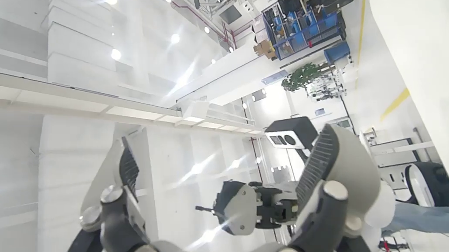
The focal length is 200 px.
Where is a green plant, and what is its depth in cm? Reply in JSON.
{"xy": [305, 74], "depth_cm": 534.0}
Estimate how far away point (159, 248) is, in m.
0.07
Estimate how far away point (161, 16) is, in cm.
614.4
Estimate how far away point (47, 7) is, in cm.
394.0
